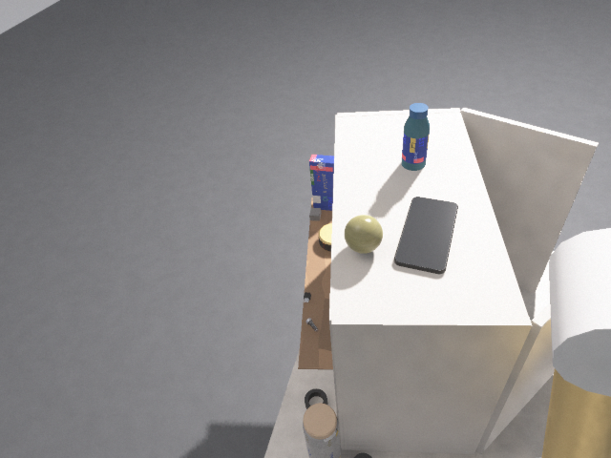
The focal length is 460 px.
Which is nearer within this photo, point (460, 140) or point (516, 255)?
point (460, 140)

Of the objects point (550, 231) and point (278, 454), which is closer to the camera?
point (278, 454)

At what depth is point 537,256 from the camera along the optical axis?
1.048 m

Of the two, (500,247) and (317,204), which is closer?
(500,247)

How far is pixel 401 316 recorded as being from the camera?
605mm

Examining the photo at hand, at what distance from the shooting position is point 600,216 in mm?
2298

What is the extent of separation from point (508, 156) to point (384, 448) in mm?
628

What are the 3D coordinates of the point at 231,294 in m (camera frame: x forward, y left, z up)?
(2.137, 0.340, -0.301)

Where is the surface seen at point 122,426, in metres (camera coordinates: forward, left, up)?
(1.732, 0.681, -0.735)

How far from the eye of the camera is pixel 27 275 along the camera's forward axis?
7.650ft

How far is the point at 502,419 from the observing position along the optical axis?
0.806 m

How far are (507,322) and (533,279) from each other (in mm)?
585

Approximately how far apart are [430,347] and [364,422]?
25.8 cm

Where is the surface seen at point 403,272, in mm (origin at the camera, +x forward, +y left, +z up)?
(658, -138, -61)

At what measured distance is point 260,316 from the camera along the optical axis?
2036 mm

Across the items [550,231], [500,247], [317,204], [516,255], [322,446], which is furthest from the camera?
[317,204]

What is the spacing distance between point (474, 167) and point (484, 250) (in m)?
0.199

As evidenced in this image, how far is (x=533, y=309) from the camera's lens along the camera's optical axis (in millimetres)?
1094

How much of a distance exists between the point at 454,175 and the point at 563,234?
5.707 ft

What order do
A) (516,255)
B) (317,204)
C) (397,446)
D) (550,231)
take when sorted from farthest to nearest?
1. (317,204)
2. (516,255)
3. (550,231)
4. (397,446)

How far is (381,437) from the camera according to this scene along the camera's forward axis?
0.848 m

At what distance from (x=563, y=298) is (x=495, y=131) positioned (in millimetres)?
607

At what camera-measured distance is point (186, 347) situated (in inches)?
76.84
